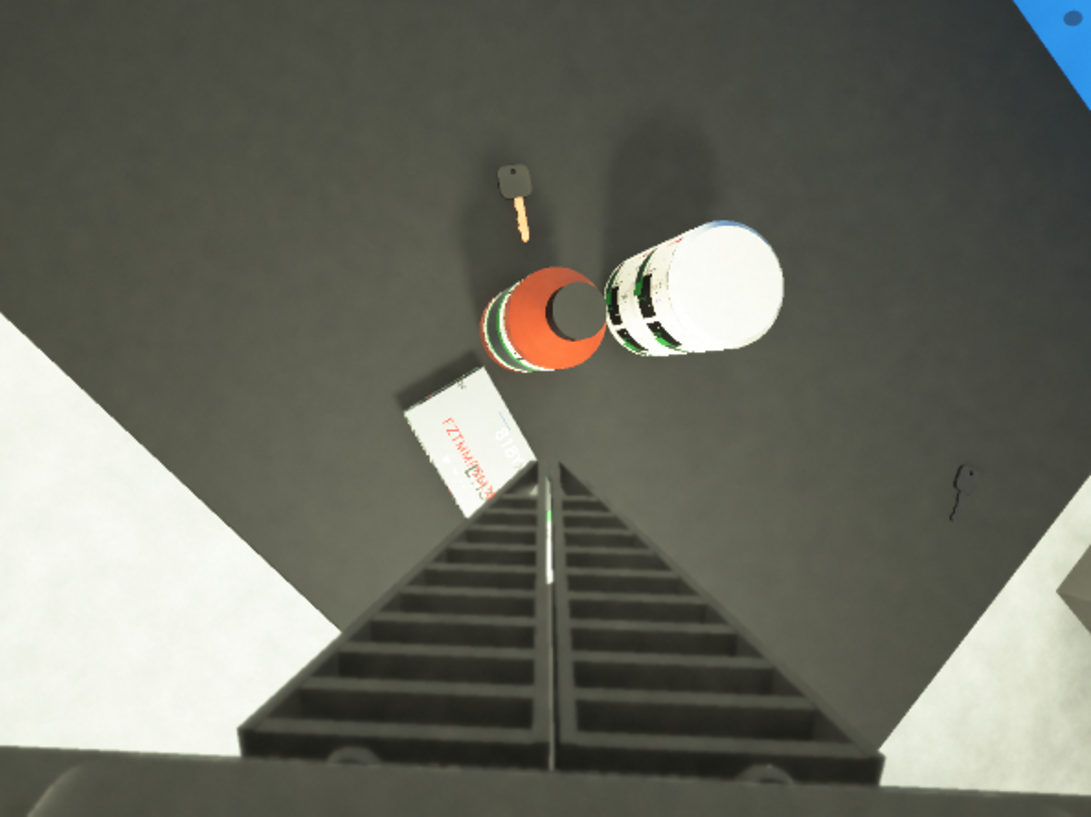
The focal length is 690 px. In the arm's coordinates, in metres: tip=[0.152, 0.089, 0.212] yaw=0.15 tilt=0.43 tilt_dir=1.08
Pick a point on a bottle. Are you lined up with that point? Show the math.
Bottle: pixel (544, 322)
Spot straight below the gripper: (410, 412)
Gap right in the image ≈ 0.062 m
Gap up in the image ≈ 0.053 m
Image right, in the arm's axes = (cos(yaw), sin(yaw)) = (cos(0.15), sin(0.15)) = (0.989, 0.149)
Image up, in the arm's axes = (-sin(yaw), cos(yaw)) = (-0.149, 0.989)
Move = gap right × image right + gap up × image up = 0.062 × (0.989, 0.149) + 0.053 × (-0.149, 0.989) = (0.053, 0.062) m
New position = tip + move = (0.152, 0.089) + (0.053, 0.062) = (0.205, 0.151) m
Length of the move = √(0.053² + 0.062²) = 0.082 m
Lined up (within 0.02 m)? 0.082 ≥ 0.02, so no
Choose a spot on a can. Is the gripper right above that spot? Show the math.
Can: pixel (697, 292)
Spot straight below the gripper: (410, 412)
Gap right in the image ≈ 0.151 m
Gap up in the image ≈ 0.073 m
Image right, in the arm's axes = (cos(yaw), sin(yaw)) = (cos(0.15), sin(0.15)) = (0.989, 0.149)
Image up, in the arm's axes = (-sin(yaw), cos(yaw)) = (-0.149, 0.989)
Move = gap right × image right + gap up × image up = 0.151 × (0.989, 0.149) + 0.073 × (-0.149, 0.989) = (0.138, 0.095) m
New position = tip + move = (0.152, 0.089) + (0.138, 0.095) = (0.290, 0.184) m
Length of the move = √(0.138² + 0.095²) = 0.168 m
Lined up (within 0.02 m)? 0.168 ≥ 0.02, so no
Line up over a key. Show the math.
Key: pixel (517, 191)
Spot straight below the gripper: (410, 412)
Gap right in the image ≈ 0.070 m
Gap up in the image ≈ 0.153 m
Image right, in the arm's axes = (cos(yaw), sin(yaw)) = (cos(0.15), sin(0.15)) = (0.989, 0.149)
Image up, in the arm's axes = (-sin(yaw), cos(yaw)) = (-0.149, 0.989)
Move = gap right × image right + gap up × image up = 0.070 × (0.989, 0.149) + 0.153 × (-0.149, 0.989) = (0.046, 0.162) m
New position = tip + move = (0.152, 0.089) + (0.046, 0.162) = (0.198, 0.251) m
Length of the move = √(0.046² + 0.162²) = 0.168 m
Lined up to begin with (within 0.02 m)? 0.168 ≥ 0.02, so no
